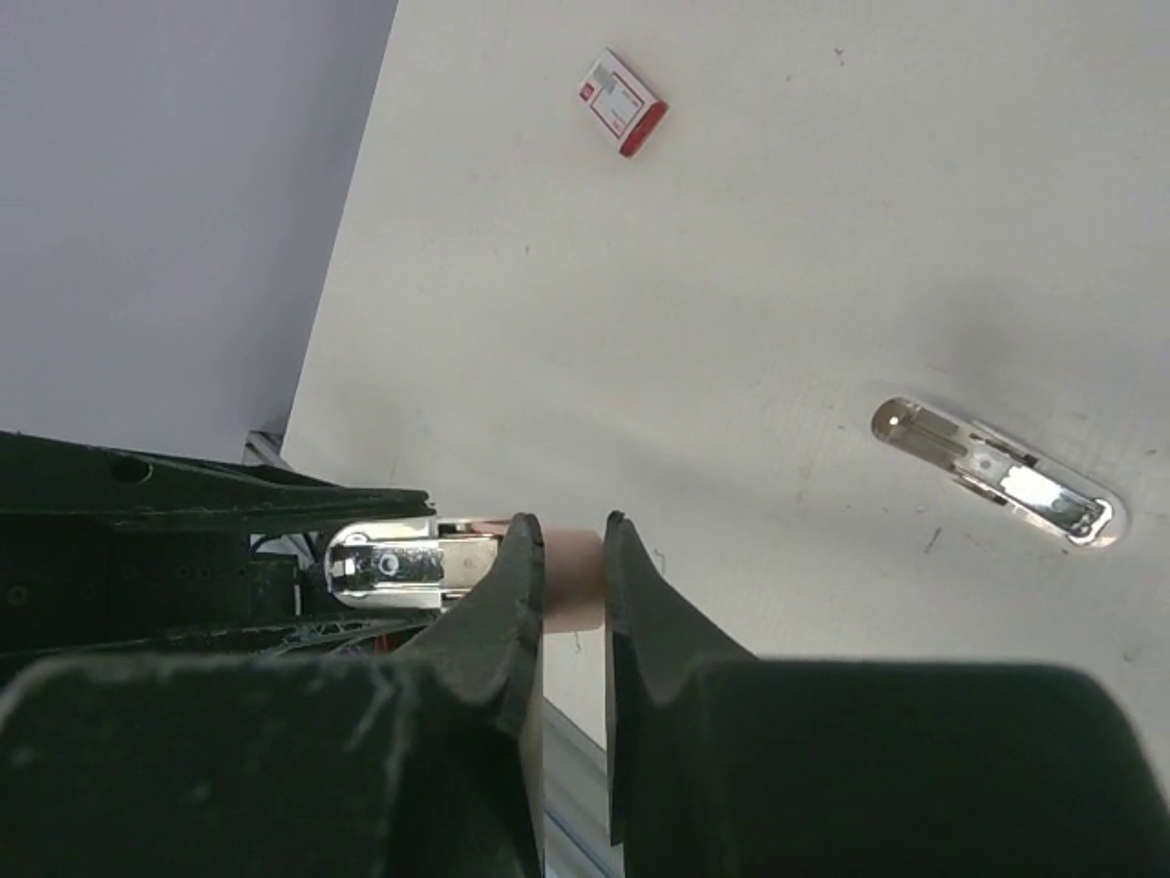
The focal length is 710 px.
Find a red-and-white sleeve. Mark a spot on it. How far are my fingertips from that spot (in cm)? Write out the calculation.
Where the fingertips would meet: pixel (581, 528), depth ≈ 14.9 cm
Red-and-white sleeve: pixel (622, 101), depth ≈ 44.6 cm
Ahead = object depth - fingertip depth = 44.6 - 14.9 = 29.7 cm
Right of the fingertips ≈ 2.3 cm
Down from the fingertips ≈ -23.3 cm
Straight-line distance = √(ahead² + right² + down²) = √(29.7² + 2.3² + (-23.3)²) = 37.8 cm
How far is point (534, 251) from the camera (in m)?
0.508
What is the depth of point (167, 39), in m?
0.625
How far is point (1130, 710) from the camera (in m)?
0.263
